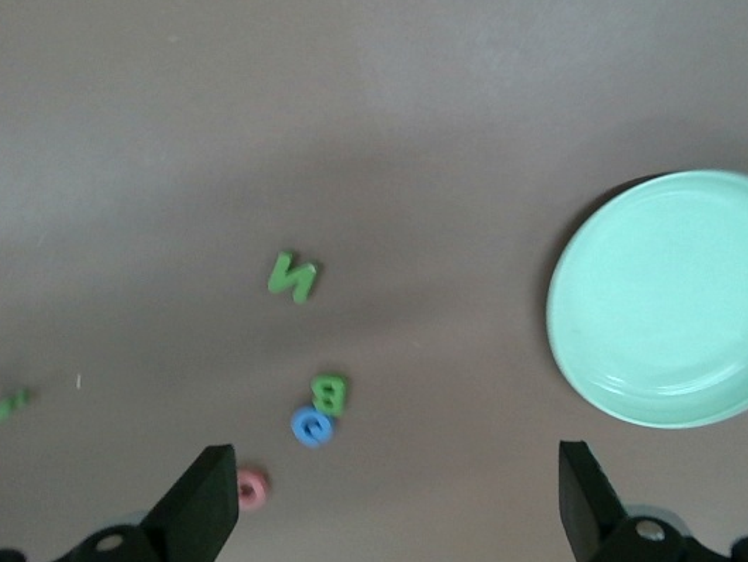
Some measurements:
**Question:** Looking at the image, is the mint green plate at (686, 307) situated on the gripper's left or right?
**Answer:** right

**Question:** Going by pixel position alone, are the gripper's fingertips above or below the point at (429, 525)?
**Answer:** above

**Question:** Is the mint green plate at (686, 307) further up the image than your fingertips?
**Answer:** yes

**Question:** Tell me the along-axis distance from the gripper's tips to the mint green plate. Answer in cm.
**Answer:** 24.9 cm

